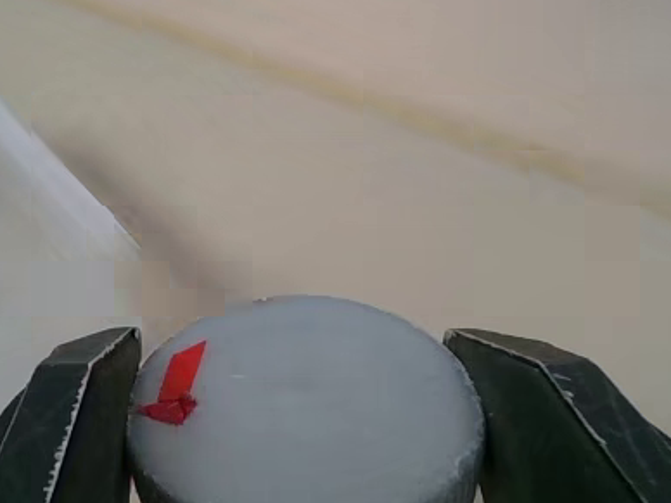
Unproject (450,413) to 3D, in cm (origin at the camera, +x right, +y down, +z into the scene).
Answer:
(1.4, 2.0, 8.7)

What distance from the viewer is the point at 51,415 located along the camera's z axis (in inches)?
2.60

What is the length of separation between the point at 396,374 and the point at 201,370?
26mm

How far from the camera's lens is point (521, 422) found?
81 mm

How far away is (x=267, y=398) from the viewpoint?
0.287ft

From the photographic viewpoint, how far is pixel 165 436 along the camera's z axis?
0.267 ft

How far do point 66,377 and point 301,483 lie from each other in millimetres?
29

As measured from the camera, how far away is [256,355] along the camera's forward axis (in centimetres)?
9.5

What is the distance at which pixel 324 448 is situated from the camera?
81mm

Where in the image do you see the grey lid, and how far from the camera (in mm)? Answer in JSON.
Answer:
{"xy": [306, 436], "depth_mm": 82}

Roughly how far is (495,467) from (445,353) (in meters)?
0.017

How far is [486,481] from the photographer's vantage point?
8.9 cm

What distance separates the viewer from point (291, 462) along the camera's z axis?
0.079 metres

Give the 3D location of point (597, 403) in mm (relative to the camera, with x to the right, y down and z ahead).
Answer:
(27, 16, 73)
